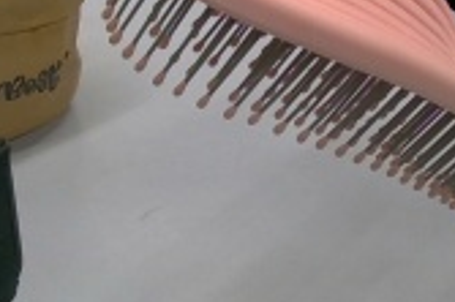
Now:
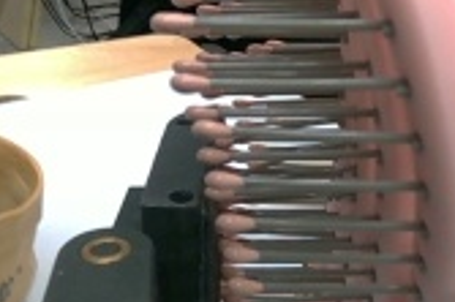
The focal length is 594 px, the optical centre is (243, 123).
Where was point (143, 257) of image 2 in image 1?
on the gripper
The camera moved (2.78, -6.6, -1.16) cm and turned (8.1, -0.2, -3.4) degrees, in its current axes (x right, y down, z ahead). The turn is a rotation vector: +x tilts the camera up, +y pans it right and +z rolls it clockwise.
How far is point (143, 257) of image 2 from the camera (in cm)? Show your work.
Match in image 1: it moves with the camera, so can't triangulate
Depth by eye: about 7.3 cm
